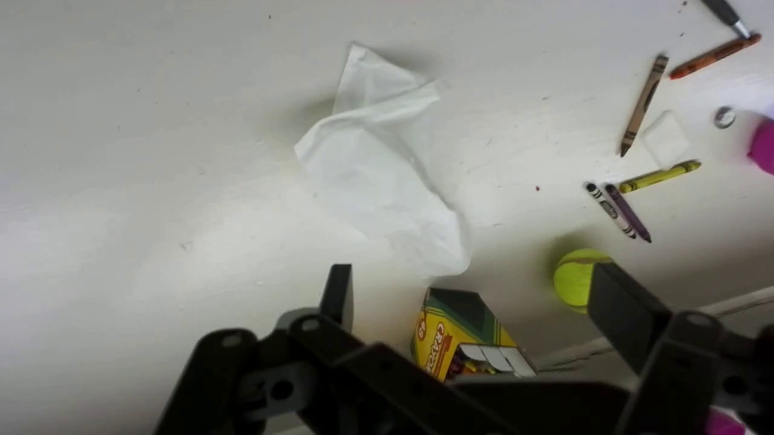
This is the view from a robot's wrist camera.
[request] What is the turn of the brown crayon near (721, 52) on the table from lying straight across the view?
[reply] 23 degrees
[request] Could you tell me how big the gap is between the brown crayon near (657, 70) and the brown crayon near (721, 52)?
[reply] 0.5 in
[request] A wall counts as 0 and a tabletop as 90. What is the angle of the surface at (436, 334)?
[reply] 0 degrees
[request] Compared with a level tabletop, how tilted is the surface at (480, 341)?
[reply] 86 degrees
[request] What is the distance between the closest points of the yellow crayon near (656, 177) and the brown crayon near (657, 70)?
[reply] 1.2 in
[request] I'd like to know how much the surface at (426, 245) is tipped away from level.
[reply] 50 degrees
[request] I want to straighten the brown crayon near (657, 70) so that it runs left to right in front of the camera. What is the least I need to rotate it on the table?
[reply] 76 degrees
